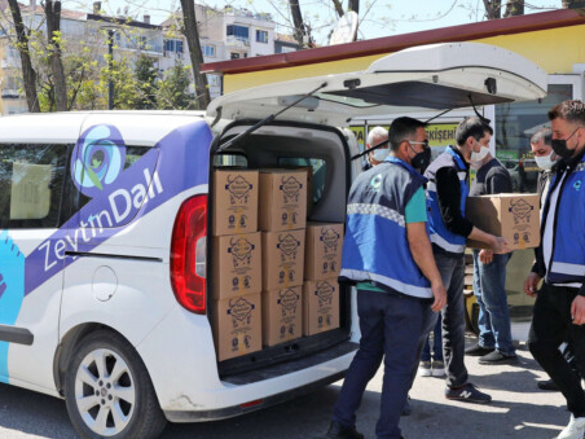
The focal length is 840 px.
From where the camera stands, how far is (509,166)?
869 cm

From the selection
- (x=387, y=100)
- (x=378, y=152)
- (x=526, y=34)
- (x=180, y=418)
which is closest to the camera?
(x=180, y=418)

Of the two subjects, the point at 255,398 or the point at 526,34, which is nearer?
the point at 255,398

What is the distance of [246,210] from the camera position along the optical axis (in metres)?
4.79

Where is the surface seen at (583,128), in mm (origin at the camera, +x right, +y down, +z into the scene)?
(1521, -474, 4344)

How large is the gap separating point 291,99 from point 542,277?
5.77 feet

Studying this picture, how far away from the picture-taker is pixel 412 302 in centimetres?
446

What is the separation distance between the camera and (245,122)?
15.8 ft

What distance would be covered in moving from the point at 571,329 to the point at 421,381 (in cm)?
209

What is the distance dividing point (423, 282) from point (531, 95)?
4.85 feet

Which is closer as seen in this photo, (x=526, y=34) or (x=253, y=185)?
(x=253, y=185)

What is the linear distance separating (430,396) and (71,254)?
8.82 ft

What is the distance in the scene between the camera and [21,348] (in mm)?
5030

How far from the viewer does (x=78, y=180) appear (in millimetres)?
4844

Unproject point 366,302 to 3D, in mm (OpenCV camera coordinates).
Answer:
(404, 450, 4540)

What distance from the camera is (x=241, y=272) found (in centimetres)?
476

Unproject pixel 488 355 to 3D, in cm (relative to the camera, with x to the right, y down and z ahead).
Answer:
(162, 112, 688)

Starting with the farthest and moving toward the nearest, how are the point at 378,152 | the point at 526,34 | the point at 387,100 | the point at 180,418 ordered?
the point at 526,34 → the point at 378,152 → the point at 387,100 → the point at 180,418

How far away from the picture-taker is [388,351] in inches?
177

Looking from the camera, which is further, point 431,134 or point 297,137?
point 431,134

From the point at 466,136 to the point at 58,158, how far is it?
2579 millimetres

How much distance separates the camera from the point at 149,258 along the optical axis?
14.4 feet

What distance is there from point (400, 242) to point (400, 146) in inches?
21.6
